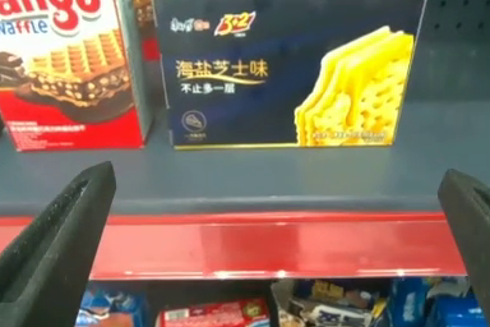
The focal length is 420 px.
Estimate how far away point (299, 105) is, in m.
0.28
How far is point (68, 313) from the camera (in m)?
0.09
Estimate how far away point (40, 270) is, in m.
0.08
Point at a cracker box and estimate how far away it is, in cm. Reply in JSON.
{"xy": [290, 64], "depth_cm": 26.5}
